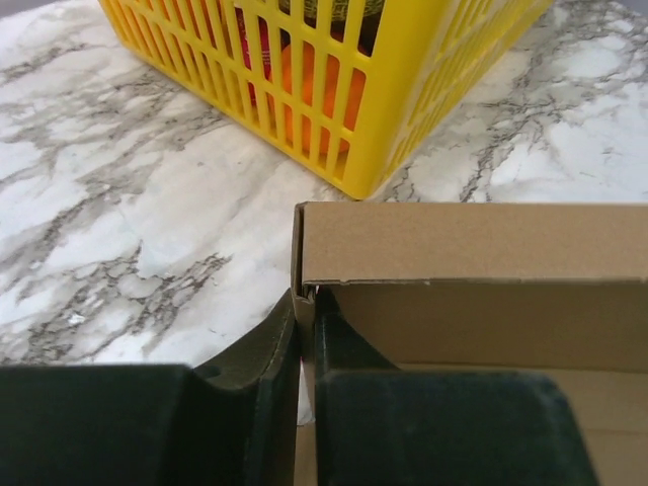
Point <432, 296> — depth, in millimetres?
149

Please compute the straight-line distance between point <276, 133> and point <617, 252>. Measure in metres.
0.225

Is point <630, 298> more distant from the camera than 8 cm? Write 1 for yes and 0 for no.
1

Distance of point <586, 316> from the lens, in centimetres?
15.1

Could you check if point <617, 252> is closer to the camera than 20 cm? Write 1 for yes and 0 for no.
1

